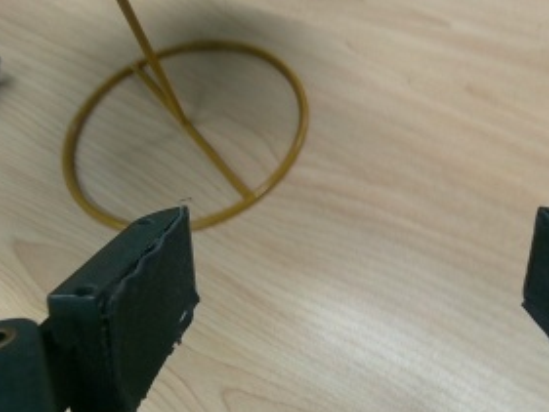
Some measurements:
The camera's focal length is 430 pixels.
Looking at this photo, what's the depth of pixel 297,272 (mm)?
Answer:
The camera is separated from pixel 297,272 by 224 mm.
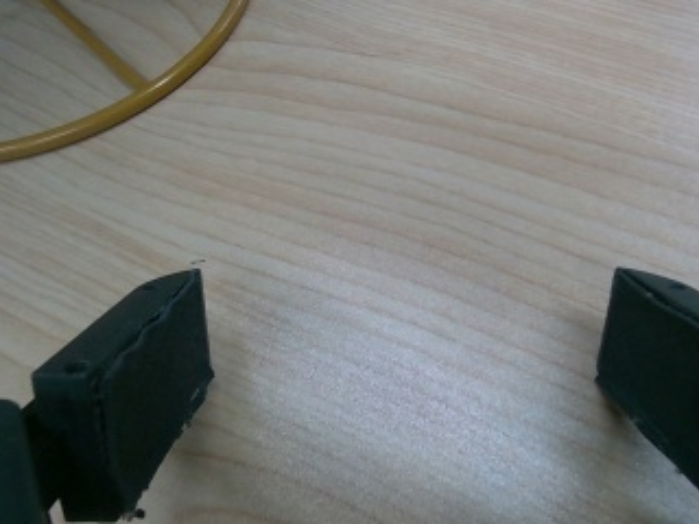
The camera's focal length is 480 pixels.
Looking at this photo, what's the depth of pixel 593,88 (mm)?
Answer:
The camera is separated from pixel 593,88 by 143 mm.
